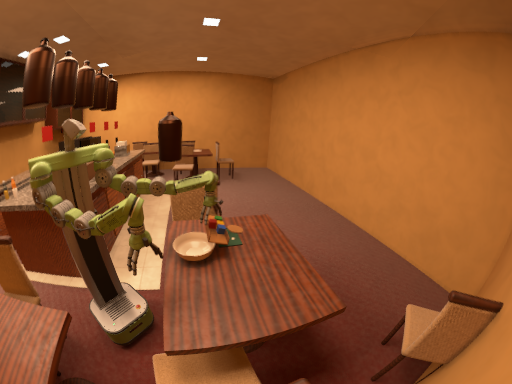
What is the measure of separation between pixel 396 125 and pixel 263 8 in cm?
251.4

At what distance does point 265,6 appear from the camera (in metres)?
1.815

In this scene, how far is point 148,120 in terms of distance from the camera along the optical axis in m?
5.342

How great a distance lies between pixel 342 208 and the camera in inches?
141.67

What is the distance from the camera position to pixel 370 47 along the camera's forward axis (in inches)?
92.77

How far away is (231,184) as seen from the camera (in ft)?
16.371

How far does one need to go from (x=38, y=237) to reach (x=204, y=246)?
1.977 meters

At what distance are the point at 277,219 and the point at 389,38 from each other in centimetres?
359.4

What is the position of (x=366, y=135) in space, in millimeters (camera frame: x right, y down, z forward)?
(1862, -952, 2888)

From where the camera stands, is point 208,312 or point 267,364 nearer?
point 208,312

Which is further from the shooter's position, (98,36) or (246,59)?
(246,59)

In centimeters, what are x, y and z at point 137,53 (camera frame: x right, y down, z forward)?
(-268.3, -313.5, 313.9)

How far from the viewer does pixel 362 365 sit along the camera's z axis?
0.947 metres

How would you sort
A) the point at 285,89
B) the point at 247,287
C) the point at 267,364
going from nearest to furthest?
the point at 247,287 → the point at 267,364 → the point at 285,89

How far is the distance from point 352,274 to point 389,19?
3308 mm

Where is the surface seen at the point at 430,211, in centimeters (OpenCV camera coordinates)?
(227.0, 25.4, 186.2)

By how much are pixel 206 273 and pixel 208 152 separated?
4.355 metres

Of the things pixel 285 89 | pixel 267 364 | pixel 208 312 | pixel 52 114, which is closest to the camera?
pixel 208 312

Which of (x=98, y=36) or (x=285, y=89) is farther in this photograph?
(x=285, y=89)

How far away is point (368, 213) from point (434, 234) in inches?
49.75

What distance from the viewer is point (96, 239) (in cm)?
100.1

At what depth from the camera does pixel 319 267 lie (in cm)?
216.8

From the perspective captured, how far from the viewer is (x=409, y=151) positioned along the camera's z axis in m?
2.138
